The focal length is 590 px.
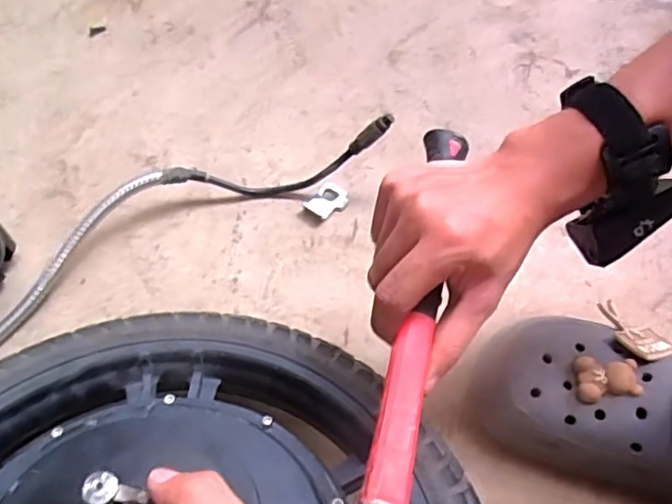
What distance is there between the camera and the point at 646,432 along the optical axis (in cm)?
40.3

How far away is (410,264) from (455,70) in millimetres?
407

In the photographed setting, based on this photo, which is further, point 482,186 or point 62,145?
point 62,145

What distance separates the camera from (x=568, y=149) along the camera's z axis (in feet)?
1.057

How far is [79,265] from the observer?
20.78 inches

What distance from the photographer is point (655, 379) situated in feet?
1.366

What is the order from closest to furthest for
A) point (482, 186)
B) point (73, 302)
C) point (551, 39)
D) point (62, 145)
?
point (482, 186) → point (73, 302) → point (62, 145) → point (551, 39)

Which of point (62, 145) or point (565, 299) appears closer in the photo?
point (565, 299)

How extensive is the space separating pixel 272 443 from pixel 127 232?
0.275 meters

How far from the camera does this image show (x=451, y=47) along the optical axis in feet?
2.121

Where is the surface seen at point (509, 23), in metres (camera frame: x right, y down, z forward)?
(0.197, -0.259, 0.670)

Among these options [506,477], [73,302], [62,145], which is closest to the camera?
[506,477]

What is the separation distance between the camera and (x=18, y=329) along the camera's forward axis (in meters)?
0.500

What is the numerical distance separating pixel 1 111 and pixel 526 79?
0.546 m

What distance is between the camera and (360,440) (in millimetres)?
383

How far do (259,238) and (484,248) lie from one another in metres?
0.284

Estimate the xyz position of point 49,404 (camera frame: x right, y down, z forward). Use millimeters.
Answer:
(-193, 103, 400)

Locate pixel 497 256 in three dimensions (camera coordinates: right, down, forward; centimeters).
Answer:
(8.3, 0.2, 30.6)

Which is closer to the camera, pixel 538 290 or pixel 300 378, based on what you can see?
pixel 300 378

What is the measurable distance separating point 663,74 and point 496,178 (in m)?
0.102

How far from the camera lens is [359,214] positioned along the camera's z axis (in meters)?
0.553

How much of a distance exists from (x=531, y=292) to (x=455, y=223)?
0.848 ft

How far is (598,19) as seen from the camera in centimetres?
67.0
